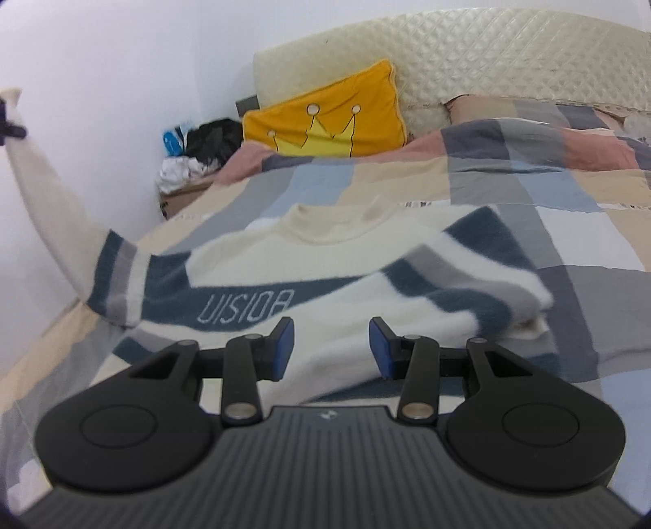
[request] Taking depth into account, what's the distance between point (175, 108) and point (214, 142) in m? Return JSON.
[reply] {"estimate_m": 0.39}
[request] how far away is point (505, 308) from the camera in this shot
Measure in m. Return JSON.
[reply] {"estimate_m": 0.22}
[request] Report the depth value at point (214, 142). Measure in m. Return JSON.
[reply] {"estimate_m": 1.26}
[request] What distance separates point (231, 53) from point (180, 178) in m? Return JSON.
[reply] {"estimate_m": 0.69}
[request] For this image, determine the depth of point (310, 83). Measure in m. Return JSON.
[reply] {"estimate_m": 1.07}
[request] How much distance separates the camera from point (231, 53) in m? Return JSON.
[reply] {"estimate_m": 1.23}
[request] So how far is point (505, 308) from point (310, 83) in m? Return JSON.
[reply] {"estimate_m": 1.13}
[request] camera to point (175, 108) distance pls
Measure in m. Return JSON.
[reply] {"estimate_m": 1.33}
